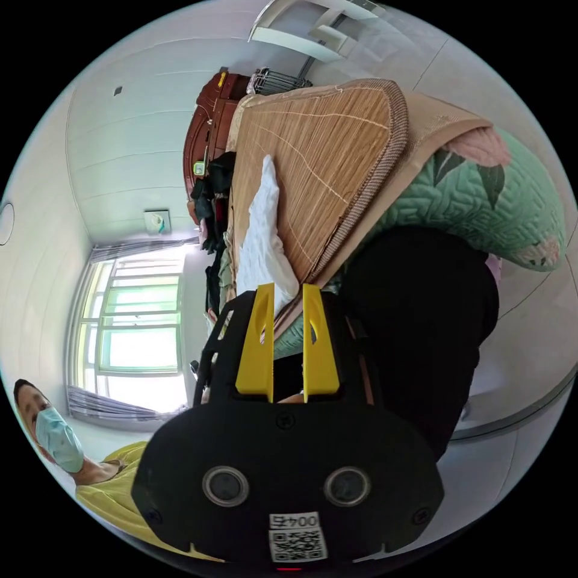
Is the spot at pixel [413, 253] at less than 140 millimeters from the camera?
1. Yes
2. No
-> 1.
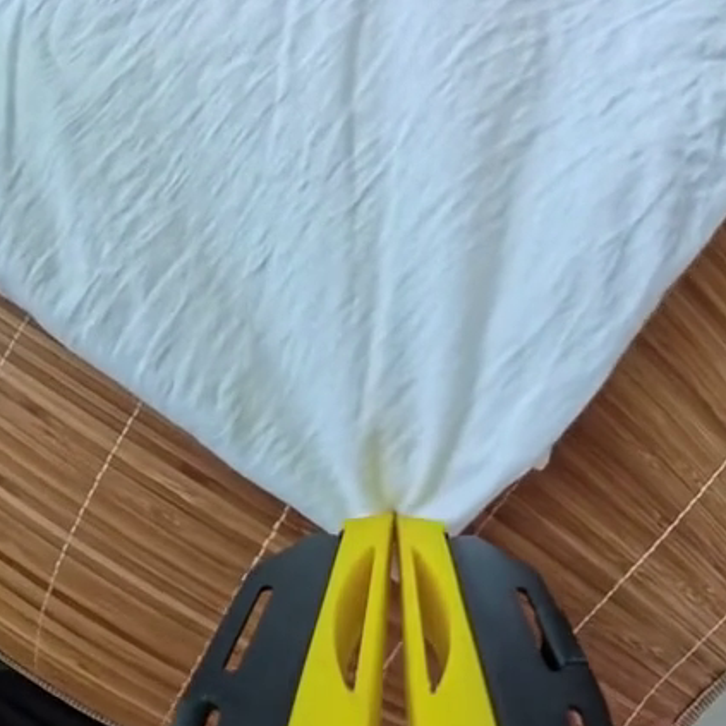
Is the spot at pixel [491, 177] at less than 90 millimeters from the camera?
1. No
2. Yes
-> 1.
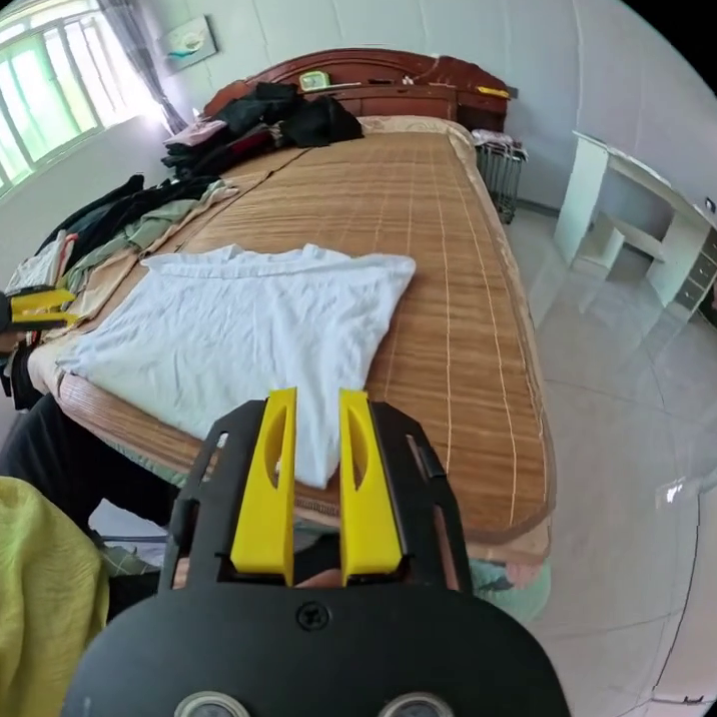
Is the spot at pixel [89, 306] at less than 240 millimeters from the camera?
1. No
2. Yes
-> 1.
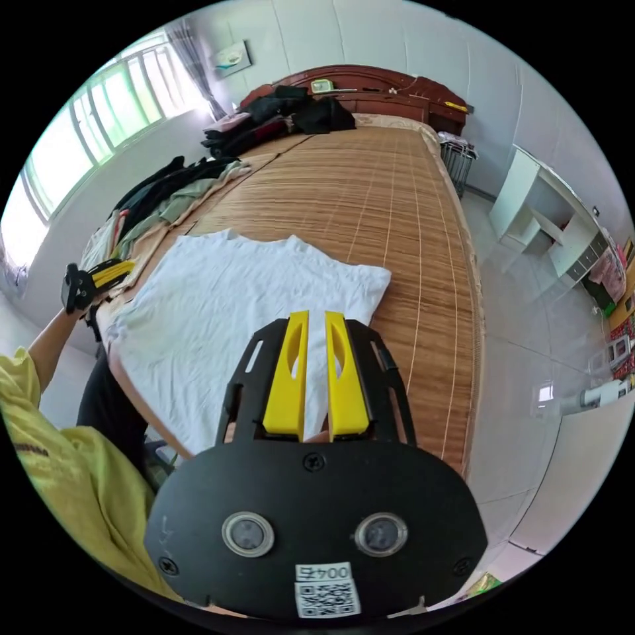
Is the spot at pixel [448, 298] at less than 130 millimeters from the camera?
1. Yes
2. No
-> 2.
